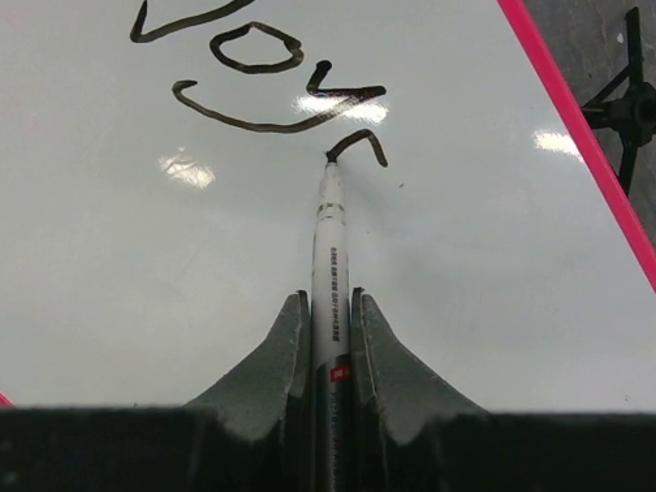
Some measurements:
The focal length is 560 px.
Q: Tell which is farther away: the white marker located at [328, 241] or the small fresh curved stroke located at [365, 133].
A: I'd go with the small fresh curved stroke.
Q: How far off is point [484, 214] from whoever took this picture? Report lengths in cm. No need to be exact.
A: Roughly 19 cm from the viewpoint.
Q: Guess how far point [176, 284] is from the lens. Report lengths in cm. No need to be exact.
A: I'd say 23 cm.
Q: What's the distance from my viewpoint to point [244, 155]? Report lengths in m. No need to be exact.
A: Looks like 0.20 m.
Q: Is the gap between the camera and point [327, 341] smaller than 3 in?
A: nope
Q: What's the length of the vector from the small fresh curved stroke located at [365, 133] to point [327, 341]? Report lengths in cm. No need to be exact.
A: It comes to 9 cm.
